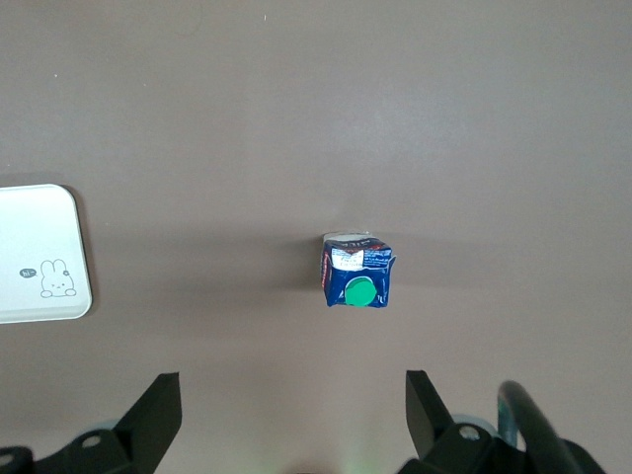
left or right of the jaws: the green cap
Tell me briefly. -> Right, as far as I can tell.
how much further forward from the jaw tips to the green cap
Tell me briefly. -> 24.8 cm forward.
